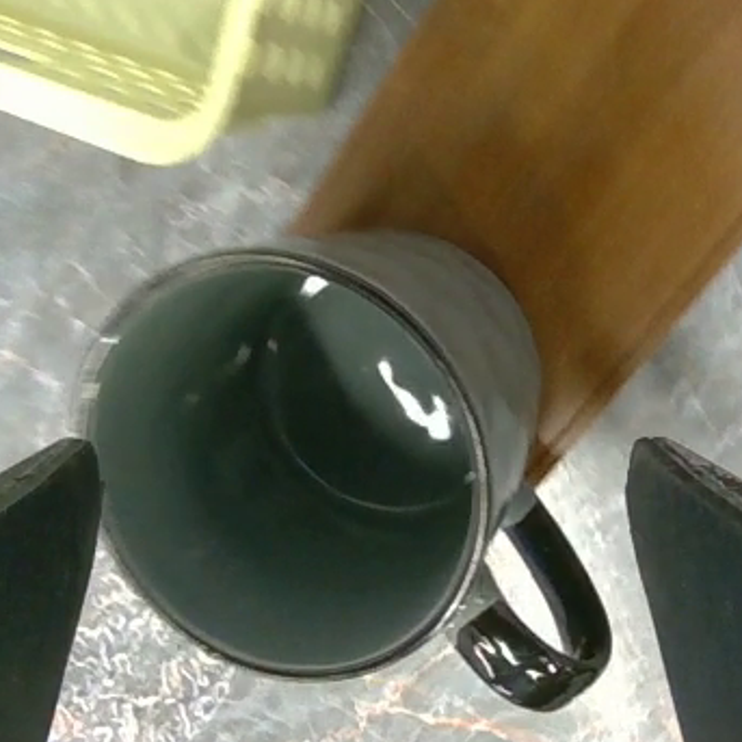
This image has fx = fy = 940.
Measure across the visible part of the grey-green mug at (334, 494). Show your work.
Real size ~ 8.6 cm
Edge pixels: (268, 245), (380, 668)
Size in pixels = sqrt((380 - 268)**2 + (668 - 245)**2) = 438 px
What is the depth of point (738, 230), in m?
0.229
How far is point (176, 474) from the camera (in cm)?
22.2
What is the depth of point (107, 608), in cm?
35.1
